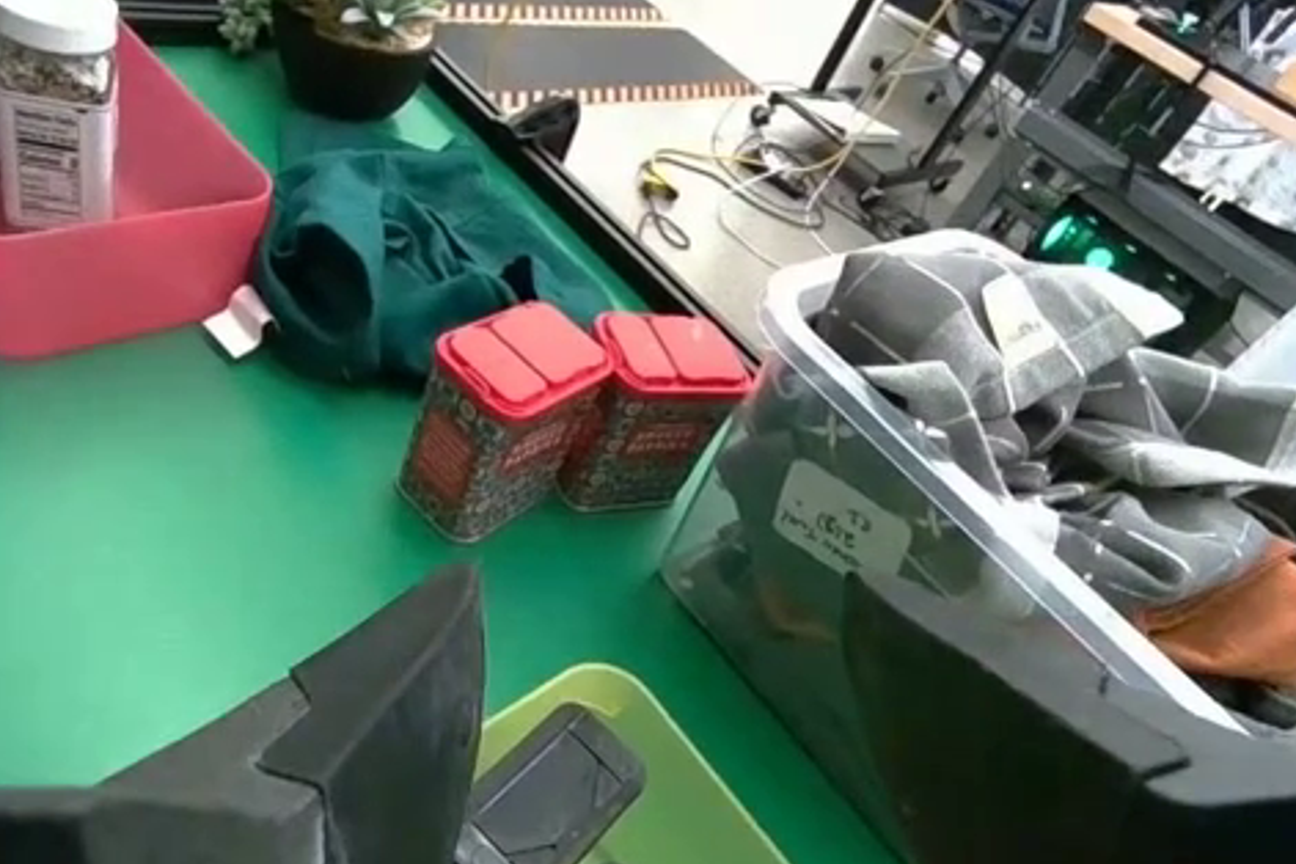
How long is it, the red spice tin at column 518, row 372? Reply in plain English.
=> The real-world length of the red spice tin at column 518, row 372 comes to approximately 4.0 in.
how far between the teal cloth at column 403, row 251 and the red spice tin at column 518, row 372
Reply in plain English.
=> The teal cloth at column 403, row 251 and the red spice tin at column 518, row 372 sit about 5.7 in from each other.
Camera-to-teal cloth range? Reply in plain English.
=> Relative to the camera, the teal cloth sits at a depth of 17.5 in.
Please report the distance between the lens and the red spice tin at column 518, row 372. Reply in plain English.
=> The red spice tin at column 518, row 372 has a depth from the camera of 13.2 in.
